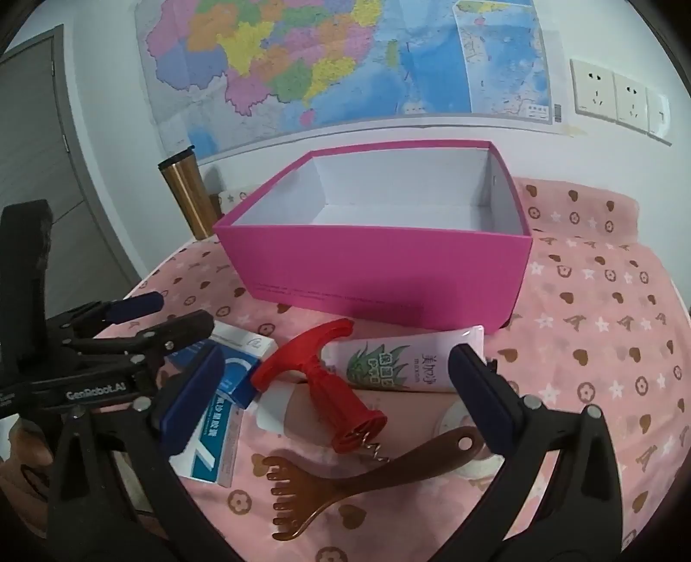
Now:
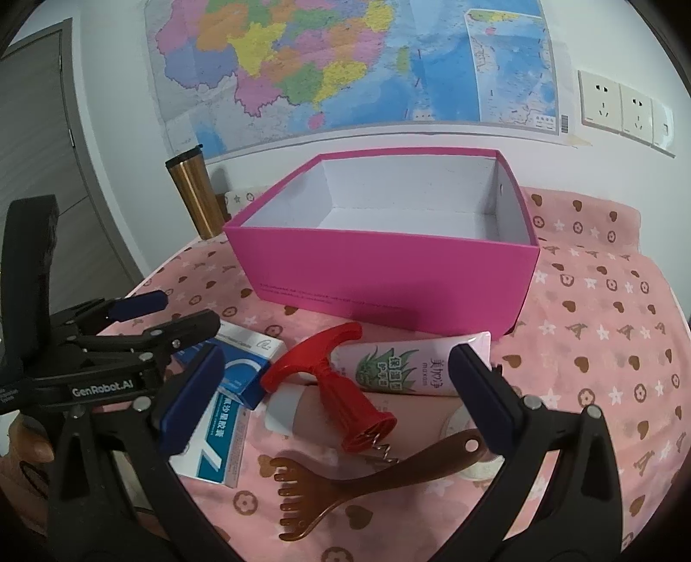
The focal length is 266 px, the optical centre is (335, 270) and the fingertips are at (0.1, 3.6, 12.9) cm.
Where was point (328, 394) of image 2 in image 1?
[317, 392]
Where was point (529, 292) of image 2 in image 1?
[524, 283]
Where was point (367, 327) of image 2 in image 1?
[359, 323]
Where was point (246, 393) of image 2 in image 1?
[237, 392]
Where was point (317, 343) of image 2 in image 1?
[307, 340]
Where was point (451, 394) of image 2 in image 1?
[444, 391]
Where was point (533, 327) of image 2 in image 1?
[529, 320]
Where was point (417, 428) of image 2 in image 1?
[410, 426]
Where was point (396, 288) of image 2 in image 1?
[386, 282]
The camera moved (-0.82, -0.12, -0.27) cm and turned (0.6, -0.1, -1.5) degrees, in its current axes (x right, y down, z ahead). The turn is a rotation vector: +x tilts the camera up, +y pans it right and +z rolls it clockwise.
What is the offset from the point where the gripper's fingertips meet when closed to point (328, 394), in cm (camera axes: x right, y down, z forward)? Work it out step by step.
Match in image 1: (317, 392)
Lens distortion: small
With the camera's turn undone = (317, 392) rotated by (-0.6, 0.1, 1.5) degrees = (314, 395)
Disparity in x = 314 − 328 = -14 px
Pixels from centre = 314 − 335 = -21 px
Depth = (focal length × move right − pixels from centre × move ahead) / disparity = (266 × (-0.82) − (-21) × (-0.27)) / (-14) = (-218.12 − 5.67) / (-14) = -223.79 / (-14) = 16.0 cm
Right of the camera ≈ -0.4 cm
Down from the camera ≈ 8.0 cm
From the fingertips = (right, down, depth) − fingertips = (-0.4, 8.0, 16.0) − (0.1, 3.6, 12.9) = (-0.5, 4.4, 3.1) cm
Is that point where the fingertips would close? no
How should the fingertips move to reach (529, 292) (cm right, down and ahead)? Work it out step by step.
Match in image 1: (524, 283)
Lens distortion: too large to triangulate
Depth ≈ 23.1 cm
Right of the camera ≈ 21.1 cm
Down from the camera ≈ 2.3 cm
From the fingertips = (right, down, depth) − fingertips = (21.1, 2.3, 23.1) − (0.1, 3.6, 12.9) = (21.0, -1.3, 10.2) cm
Is that point where the fingertips would close? no
